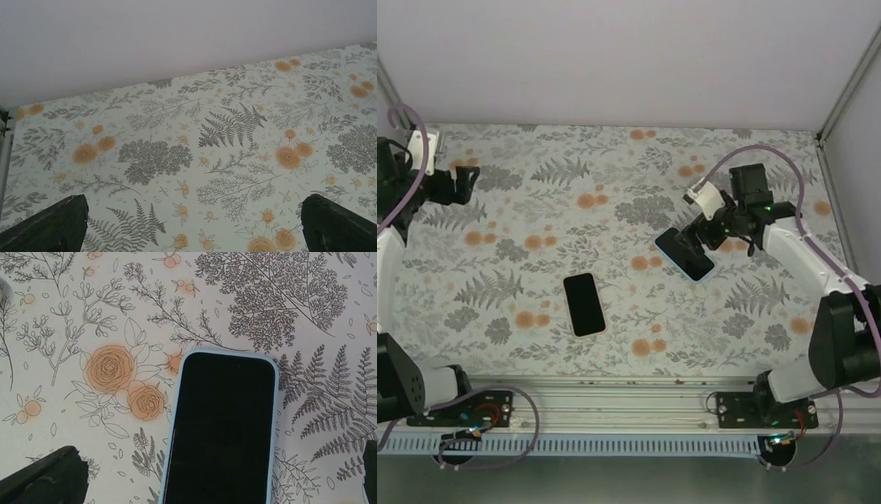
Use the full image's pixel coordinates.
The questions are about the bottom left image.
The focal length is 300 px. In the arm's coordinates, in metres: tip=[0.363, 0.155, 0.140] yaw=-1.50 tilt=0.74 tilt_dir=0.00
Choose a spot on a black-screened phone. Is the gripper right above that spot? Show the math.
Black-screened phone: pixel (223, 422)
Spot straight below the gripper: (218, 451)
Gap right in the picture ~ 0.003 m
Gap up in the picture ~ 0.020 m
Picture right, in the arm's axes = (cos(yaw), sin(yaw)) = (cos(-1.50), sin(-1.50)) = (0.071, -0.997)
Picture up, in the arm's axes = (-sin(yaw), cos(yaw)) = (0.997, 0.071)
Move = gap right * picture right + gap up * picture up = 0.003 * (0.071, -0.997) + 0.020 * (0.997, 0.071) = (0.020, -0.002) m
New position = tip + move = (0.363, 0.155) + (0.020, -0.002) = (0.383, 0.153) m
Distance to move = sqrt(0.020**2 + (-0.002)**2) = 0.02010 m
Lined up (within 0.02 m)? 0.02010 >= 0.02, so no
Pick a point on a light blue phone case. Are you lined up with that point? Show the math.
Light blue phone case: pixel (229, 353)
Spot straight below the gripper: (218, 451)
Gap right in the picture ~ 0.008 m
Gap up in the picture ~ 0.073 m
Picture right, in the arm's axes = (cos(yaw), sin(yaw)) = (cos(-1.50), sin(-1.50)) = (0.071, -0.997)
Picture up, in the arm's axes = (-sin(yaw), cos(yaw)) = (0.997, 0.071)
Move = gap right * picture right + gap up * picture up = 0.008 * (0.071, -0.997) + 0.073 * (0.997, 0.071) = (0.073, -0.003) m
New position = tip + move = (0.363, 0.155) + (0.073, -0.003) = (0.436, 0.152) m
Distance to move = sqrt(0.073**2 + (-0.003)**2) = 0.073 m
Lined up (within 0.02 m)? 0.073 >= 0.02, so no
